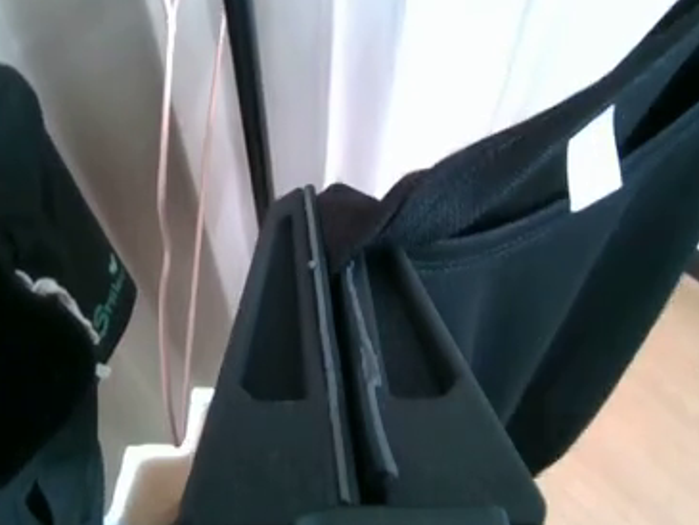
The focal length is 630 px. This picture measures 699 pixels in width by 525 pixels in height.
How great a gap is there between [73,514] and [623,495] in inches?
44.15

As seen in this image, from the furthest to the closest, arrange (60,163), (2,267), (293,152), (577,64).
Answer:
(577,64), (293,152), (60,163), (2,267)

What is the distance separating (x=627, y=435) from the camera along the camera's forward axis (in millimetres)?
1338

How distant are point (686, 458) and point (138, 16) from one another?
1.29 meters

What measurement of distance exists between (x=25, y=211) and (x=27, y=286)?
6.5 centimetres

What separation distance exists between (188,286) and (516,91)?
0.84 meters

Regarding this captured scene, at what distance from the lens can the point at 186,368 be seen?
3.670ft

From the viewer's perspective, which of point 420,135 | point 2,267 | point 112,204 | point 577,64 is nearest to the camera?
point 2,267

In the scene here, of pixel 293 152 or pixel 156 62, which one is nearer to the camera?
pixel 156 62

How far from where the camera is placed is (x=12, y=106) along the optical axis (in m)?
0.45

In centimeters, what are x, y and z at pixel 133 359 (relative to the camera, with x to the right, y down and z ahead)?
(-35.4, 15.8, 99.9)

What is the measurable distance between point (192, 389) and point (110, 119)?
699 millimetres

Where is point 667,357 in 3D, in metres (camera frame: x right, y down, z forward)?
(0.680, 0.203, 1.448)

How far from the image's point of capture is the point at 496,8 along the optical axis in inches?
42.13

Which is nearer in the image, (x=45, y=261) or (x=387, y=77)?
(x=45, y=261)

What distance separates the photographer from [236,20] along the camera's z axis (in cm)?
38.9

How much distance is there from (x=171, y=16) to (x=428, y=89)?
58.3 cm

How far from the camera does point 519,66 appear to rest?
4.266 ft

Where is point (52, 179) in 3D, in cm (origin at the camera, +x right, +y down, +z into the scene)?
(-25.4, -7.1, 51.0)

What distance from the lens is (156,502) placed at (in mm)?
1216

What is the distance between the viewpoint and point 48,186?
0.50 m

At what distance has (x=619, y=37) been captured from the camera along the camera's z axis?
1335 mm

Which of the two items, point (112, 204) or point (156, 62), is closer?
point (156, 62)
